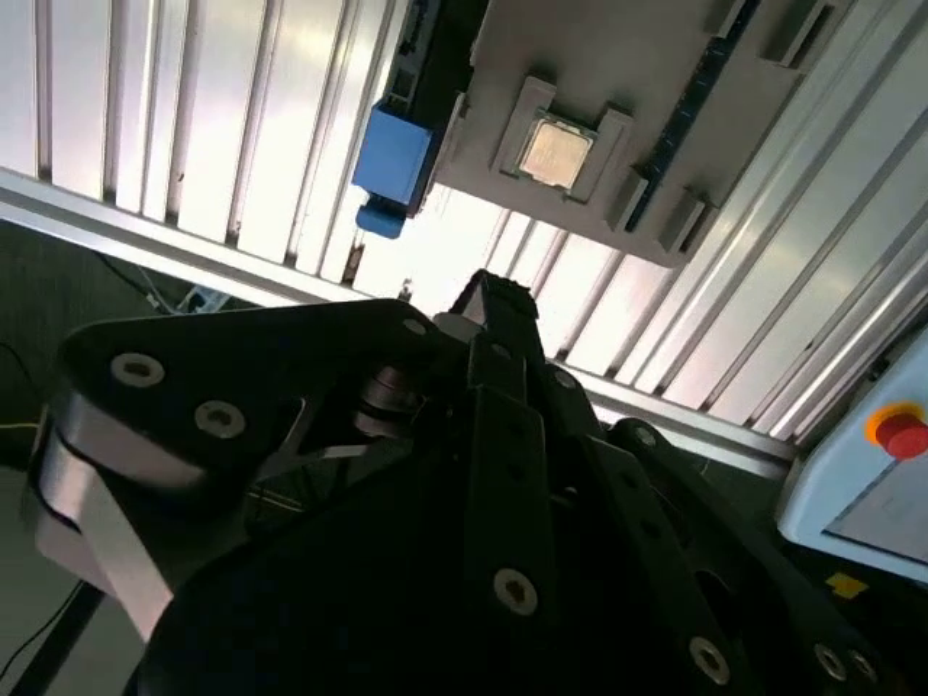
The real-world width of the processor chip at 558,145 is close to 3 cm.
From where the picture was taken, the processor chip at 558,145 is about 32 cm away.
